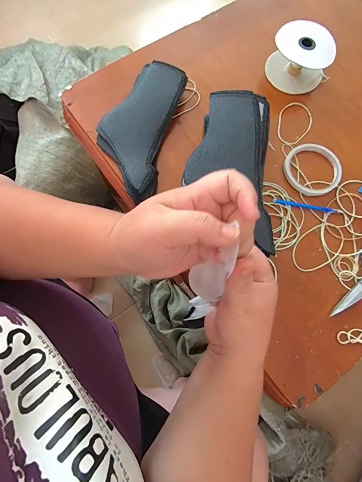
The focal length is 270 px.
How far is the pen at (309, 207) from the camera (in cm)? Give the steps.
Edge pixels: (272, 200), (338, 212)
Physical size across the view ≈ 10.4 cm
Size in the image = √((338 − 272)² + (212 − 200)²) = 67 px
Distance = focal length × physical size ÷ size in the image = 270 × 10.4 ÷ 67 = 41.9 cm
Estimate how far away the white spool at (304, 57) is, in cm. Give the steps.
Edge pixels: (299, 19), (299, 95)
Physical size across the view ≈ 13.1 cm
Size in the image = 95 − 19 = 76 px
Distance = focal length × physical size ÷ size in the image = 270 × 13.1 ÷ 76 = 46.5 cm
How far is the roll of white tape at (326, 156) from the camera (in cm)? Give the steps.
Edge pixels: (283, 169), (342, 169)
Physical size across the view ≈ 9.4 cm
Size in the image = 342 − 283 = 59 px
Distance = focal length × physical size ÷ size in the image = 270 × 9.4 ÷ 59 = 43.0 cm
